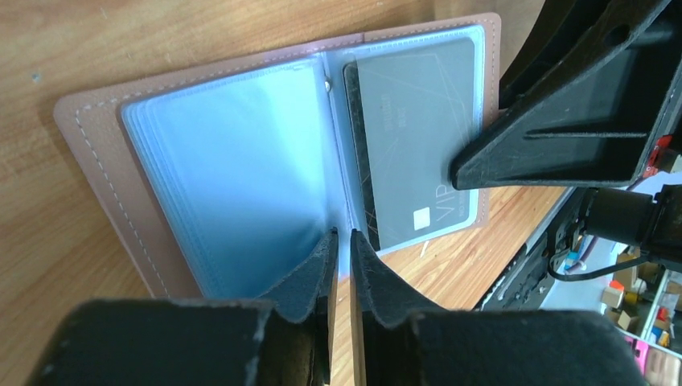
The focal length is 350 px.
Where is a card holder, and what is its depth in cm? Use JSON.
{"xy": [237, 142], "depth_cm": 11.1}
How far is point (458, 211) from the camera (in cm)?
16.9
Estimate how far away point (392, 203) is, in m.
0.15
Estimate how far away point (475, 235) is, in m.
0.26
